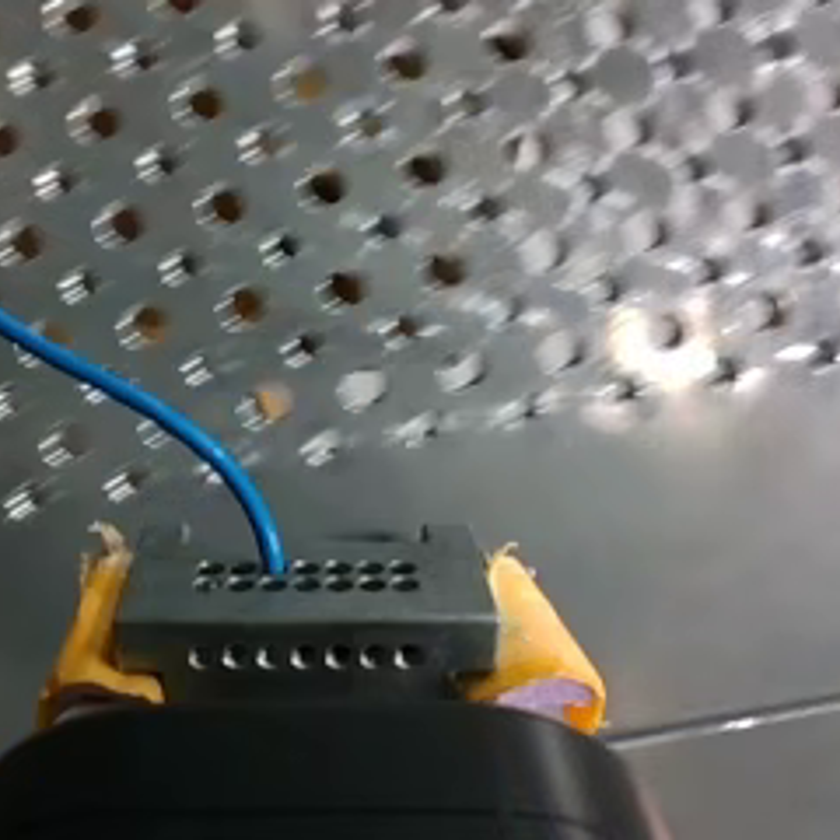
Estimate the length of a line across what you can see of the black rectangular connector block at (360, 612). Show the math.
Physical span ≈ 3.9 cm
Edges: (116, 616), (494, 611)
Span in the image = √((494 − 116)² + (616 − 611)²) = 378 px
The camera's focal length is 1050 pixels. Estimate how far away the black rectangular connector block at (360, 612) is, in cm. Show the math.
Distance = focal length × physical span / span in the image = 1050 × 3.9 / 378 = 10.8 cm
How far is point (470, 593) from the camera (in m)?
0.113
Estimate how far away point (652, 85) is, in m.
0.202
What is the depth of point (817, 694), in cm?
21.4
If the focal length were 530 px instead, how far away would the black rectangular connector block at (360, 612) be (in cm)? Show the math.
Distance = focal length × physical span / span in the image = 530 × 3.9 / 378 = 5.5 cm
